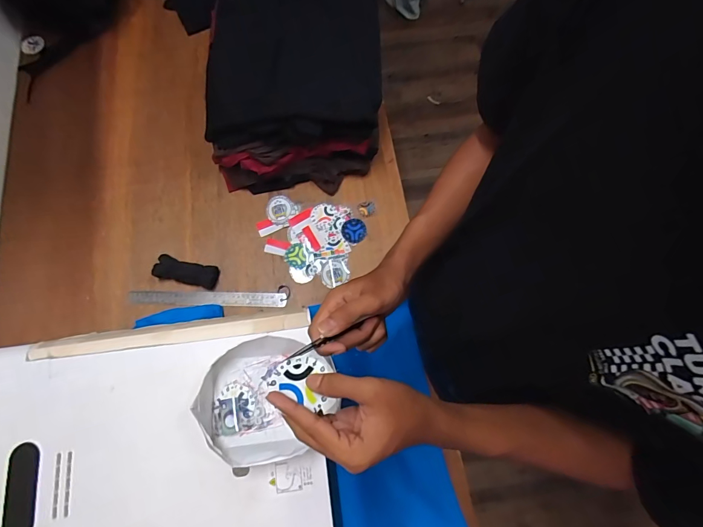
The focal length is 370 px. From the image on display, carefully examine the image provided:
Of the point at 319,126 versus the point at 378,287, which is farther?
the point at 319,126

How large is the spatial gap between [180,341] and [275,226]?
0.324m

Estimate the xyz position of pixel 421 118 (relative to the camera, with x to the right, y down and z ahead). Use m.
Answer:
(0.351, -0.729, 1.835)

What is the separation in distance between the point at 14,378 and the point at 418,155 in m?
1.594

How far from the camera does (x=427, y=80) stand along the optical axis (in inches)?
74.78

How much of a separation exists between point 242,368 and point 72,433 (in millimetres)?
254

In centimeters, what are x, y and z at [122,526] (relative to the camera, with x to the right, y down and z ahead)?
(-31.7, 36.4, 50.7)

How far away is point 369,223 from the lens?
2.642 ft

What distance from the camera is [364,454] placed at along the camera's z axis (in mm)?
311

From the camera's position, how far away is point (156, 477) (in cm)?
52.6

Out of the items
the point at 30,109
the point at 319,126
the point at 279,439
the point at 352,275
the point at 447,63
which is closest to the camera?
the point at 279,439

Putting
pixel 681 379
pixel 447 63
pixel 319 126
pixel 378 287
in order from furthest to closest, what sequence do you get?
pixel 447 63 > pixel 319 126 > pixel 378 287 > pixel 681 379

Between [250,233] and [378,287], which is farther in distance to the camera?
[250,233]

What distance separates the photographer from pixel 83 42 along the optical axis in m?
0.954

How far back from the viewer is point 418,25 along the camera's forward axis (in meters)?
1.979

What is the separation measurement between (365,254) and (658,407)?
1.897 feet

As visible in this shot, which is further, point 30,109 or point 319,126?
point 30,109

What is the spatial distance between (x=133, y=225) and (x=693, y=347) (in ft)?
2.965

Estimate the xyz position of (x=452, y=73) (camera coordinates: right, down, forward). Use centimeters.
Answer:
(52.6, -99.2, 191.1)

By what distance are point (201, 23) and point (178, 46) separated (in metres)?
0.241

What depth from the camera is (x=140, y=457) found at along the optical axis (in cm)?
53.1

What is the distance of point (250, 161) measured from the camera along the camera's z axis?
0.756 metres

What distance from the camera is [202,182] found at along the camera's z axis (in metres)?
0.833
